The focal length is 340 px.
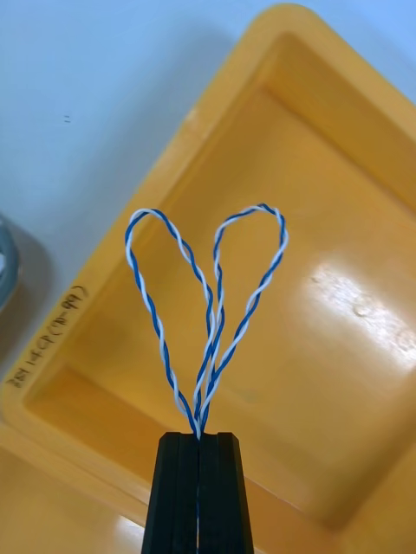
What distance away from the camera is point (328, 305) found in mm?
284

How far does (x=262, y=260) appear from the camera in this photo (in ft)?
0.91

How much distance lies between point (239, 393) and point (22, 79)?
11.65 inches

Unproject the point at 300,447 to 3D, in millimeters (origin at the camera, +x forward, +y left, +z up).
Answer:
(303, -89, -152)

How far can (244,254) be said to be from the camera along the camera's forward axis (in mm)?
274

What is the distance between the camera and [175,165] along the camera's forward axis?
19.6 centimetres

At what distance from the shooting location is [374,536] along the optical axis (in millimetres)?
302

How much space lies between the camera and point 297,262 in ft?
0.91

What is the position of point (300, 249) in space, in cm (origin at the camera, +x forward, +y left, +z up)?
(27.6, -8.0, 2.2)

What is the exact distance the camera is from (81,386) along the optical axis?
0.27 meters

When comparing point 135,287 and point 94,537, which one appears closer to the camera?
point 135,287

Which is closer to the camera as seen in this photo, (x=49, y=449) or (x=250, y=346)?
(x=49, y=449)

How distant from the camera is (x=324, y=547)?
0.30 m

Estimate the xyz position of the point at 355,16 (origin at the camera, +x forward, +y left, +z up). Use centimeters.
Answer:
(24.9, -11.4, 19.2)

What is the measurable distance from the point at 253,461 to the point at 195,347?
0.12 metres

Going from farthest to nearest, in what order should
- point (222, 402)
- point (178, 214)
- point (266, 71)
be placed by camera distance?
point (222, 402)
point (178, 214)
point (266, 71)

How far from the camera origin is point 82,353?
0.914 ft

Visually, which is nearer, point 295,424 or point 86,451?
point 86,451

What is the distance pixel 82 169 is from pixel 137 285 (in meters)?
0.10

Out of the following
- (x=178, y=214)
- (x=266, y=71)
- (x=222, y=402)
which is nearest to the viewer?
(x=266, y=71)

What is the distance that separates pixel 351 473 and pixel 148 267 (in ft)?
0.86

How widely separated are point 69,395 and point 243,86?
238 millimetres

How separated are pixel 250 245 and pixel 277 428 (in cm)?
16.2
